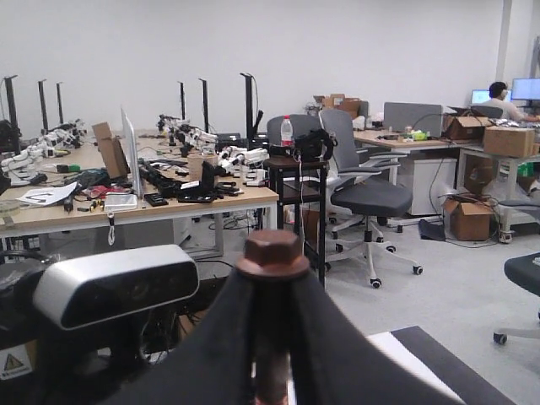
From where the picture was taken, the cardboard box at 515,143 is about 286 centimeters away.
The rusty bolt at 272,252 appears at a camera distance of 11 centimeters.
